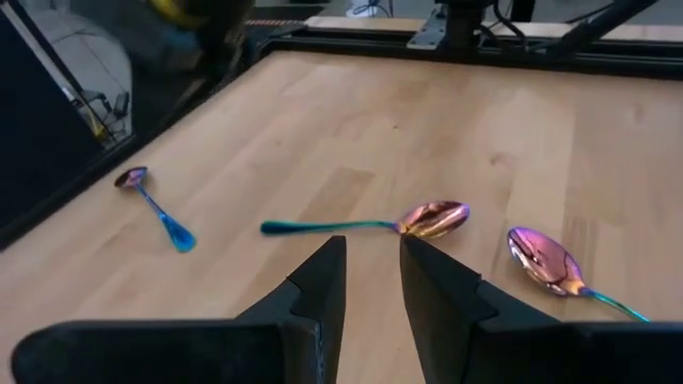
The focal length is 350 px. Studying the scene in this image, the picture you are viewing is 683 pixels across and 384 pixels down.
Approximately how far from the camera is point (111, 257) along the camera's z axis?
35.6 centimetres

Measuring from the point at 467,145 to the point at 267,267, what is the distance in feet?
0.88

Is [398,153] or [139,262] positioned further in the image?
[398,153]

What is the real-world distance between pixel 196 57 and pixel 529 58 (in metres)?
0.49

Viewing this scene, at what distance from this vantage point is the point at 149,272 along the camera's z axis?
0.34 m

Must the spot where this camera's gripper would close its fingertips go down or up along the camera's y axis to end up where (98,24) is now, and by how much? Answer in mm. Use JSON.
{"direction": "up", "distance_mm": 107}

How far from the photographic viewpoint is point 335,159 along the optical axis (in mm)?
424

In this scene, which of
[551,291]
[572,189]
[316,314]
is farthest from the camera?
[572,189]

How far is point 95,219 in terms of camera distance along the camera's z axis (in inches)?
15.86

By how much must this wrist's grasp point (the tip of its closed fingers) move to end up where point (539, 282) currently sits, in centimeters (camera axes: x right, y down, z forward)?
(14.1, 4.8, 15.7)

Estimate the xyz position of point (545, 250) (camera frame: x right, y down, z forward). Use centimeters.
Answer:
(16.0, 4.4, 27.4)

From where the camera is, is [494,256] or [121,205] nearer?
[494,256]

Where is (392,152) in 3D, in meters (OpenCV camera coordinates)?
(0.058, -0.053, 0.422)

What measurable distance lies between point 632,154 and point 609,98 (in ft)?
0.39

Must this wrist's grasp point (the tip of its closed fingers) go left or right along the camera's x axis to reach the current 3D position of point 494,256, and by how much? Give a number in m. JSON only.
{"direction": "right", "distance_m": 0.120}

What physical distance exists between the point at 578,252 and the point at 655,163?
0.16 metres

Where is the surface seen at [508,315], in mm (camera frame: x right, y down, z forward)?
(29, 21, 61)

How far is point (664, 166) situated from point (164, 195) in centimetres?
54.7

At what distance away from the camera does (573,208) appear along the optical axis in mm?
324

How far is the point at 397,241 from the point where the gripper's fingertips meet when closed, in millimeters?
218

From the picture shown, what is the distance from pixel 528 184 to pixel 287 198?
25.5cm

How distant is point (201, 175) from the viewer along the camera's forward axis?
438mm

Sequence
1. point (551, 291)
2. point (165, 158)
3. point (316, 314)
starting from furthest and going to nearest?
point (165, 158), point (551, 291), point (316, 314)

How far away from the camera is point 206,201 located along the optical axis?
0.40m

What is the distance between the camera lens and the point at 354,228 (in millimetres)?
341

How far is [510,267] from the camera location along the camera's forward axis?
288 millimetres
